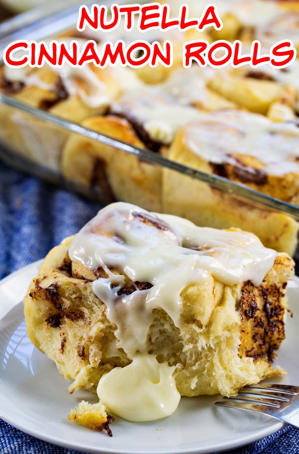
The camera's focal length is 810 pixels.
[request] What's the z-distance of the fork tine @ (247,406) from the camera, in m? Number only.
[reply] 0.280
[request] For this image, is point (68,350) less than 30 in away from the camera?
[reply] yes
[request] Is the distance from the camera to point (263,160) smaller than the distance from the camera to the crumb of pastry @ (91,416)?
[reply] no
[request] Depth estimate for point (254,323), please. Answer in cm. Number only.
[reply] 31.0
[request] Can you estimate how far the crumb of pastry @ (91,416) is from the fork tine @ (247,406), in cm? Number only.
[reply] 5.4
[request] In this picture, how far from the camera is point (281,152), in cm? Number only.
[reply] 40.7
